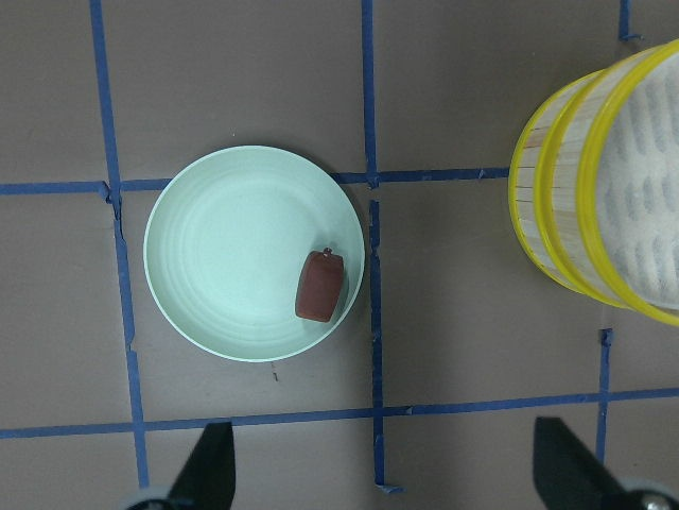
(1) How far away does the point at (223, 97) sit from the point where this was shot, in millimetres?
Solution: About 454mm from the camera.
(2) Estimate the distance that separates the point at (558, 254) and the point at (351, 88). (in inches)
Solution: Estimated: 9.4in.
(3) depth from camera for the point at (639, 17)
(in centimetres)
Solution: It's 46.6cm away.
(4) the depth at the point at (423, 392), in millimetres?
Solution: That's 511mm.
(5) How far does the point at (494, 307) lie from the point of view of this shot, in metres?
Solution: Around 0.501m.
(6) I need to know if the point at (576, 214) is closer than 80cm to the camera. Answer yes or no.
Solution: yes
